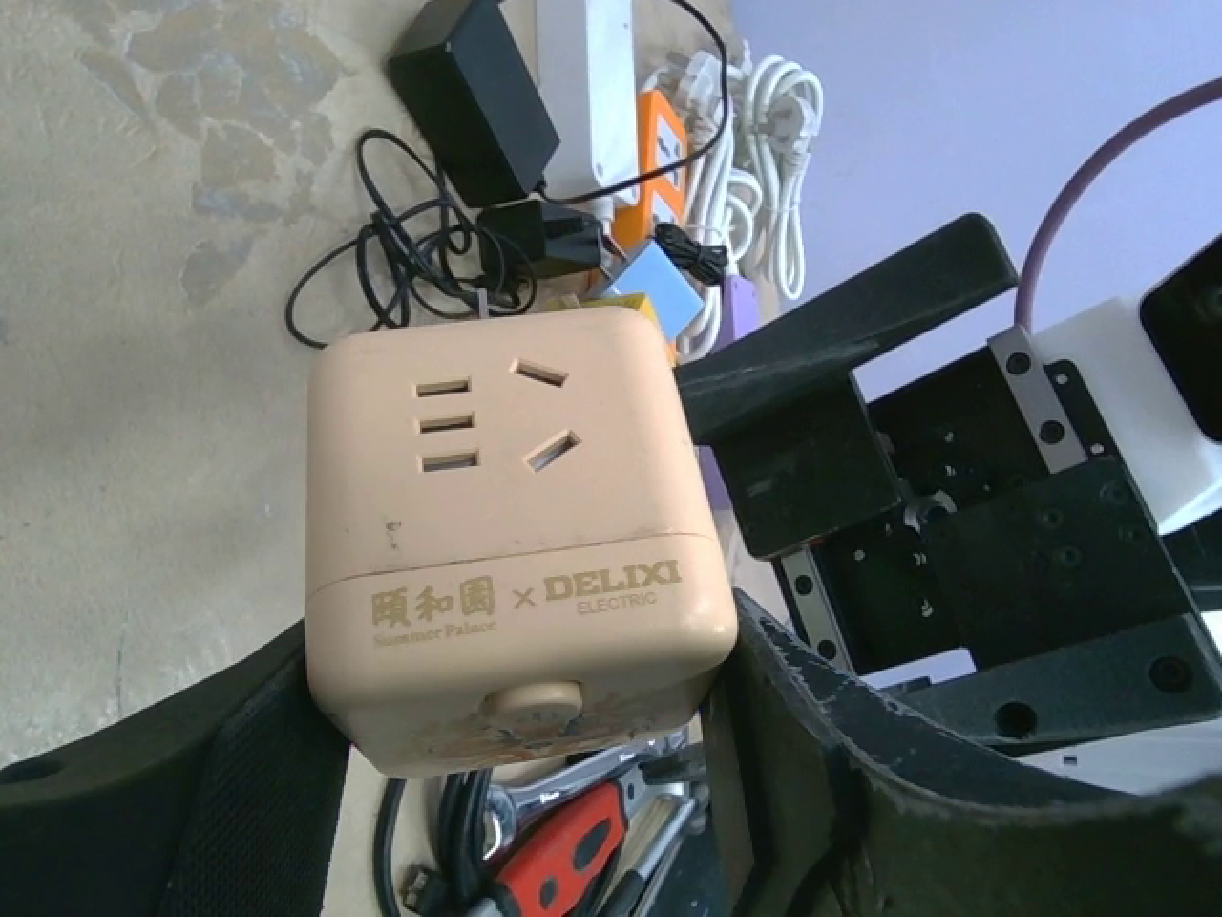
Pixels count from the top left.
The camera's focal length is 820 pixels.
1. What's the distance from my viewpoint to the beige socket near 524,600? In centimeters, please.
10.3 centimeters
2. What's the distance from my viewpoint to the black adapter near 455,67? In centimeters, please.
30.5 centimeters
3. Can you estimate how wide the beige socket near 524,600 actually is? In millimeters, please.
54 millimeters
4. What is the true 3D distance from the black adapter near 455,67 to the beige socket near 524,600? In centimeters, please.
26.4 centimeters
